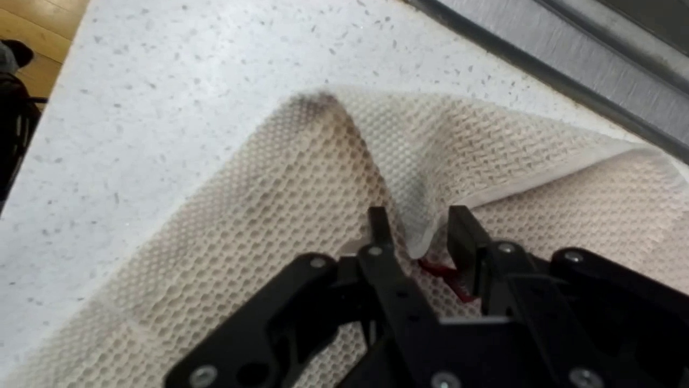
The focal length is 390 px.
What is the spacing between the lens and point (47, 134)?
158mm

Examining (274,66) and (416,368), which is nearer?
(416,368)

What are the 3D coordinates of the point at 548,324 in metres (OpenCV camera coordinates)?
(0.043, 0.029, 0.085)

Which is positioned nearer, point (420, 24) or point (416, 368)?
point (416, 368)

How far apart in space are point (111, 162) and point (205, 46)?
62mm

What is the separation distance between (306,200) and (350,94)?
50 millimetres

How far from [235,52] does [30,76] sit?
1.041 m

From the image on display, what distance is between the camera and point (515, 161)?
17.6 cm

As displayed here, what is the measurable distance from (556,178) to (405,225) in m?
0.074

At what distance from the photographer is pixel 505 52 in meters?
0.185

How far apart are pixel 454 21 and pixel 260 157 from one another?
0.107 meters

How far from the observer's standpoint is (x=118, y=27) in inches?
6.18

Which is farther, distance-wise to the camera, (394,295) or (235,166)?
(235,166)

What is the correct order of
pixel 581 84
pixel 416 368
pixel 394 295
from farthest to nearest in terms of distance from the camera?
1. pixel 581 84
2. pixel 394 295
3. pixel 416 368

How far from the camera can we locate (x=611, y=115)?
19.9 centimetres

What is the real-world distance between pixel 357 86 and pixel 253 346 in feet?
0.401

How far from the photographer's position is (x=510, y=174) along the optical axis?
17.8 centimetres

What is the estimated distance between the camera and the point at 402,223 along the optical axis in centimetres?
17.3

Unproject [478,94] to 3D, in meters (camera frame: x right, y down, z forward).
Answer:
(0.062, -0.045, 0.186)

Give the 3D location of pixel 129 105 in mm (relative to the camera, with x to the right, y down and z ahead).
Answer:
(-90, -34, 161)

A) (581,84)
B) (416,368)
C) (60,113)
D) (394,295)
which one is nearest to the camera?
(416,368)

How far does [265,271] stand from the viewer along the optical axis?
6.70 inches

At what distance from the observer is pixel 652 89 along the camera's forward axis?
197mm
